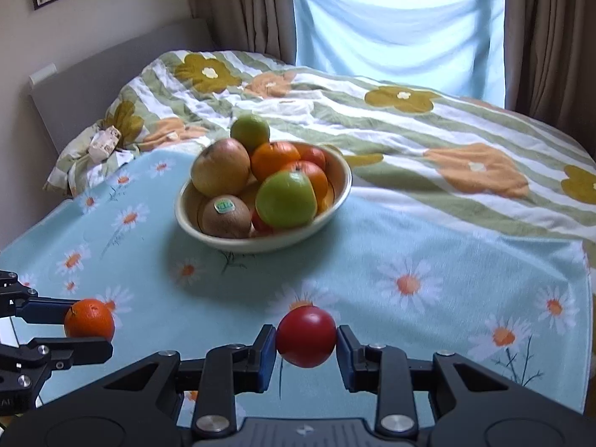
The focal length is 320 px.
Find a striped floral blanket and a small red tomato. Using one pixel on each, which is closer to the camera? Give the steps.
Striped floral blanket: pixel (468, 138), depth ≈ 78.8 cm
Small red tomato: pixel (306, 342), depth ≈ 13.2 cm
Comparison: 13.2 < 78.8
Closer: small red tomato
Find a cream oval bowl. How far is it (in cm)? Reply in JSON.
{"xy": [337, 201], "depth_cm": 30.4}
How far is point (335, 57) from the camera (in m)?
1.45
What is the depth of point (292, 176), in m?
0.28
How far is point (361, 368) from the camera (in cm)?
9.8
